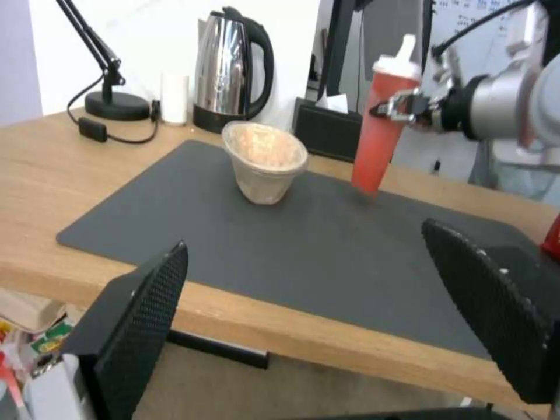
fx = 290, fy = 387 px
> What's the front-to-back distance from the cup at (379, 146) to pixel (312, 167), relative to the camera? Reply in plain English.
19.9 cm more distance.
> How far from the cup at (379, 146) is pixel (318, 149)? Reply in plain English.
About 30.3 cm, straight-line.
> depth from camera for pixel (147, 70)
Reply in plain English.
Approximately 86.6 cm.
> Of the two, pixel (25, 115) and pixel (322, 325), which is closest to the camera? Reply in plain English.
Closer: pixel (322, 325)
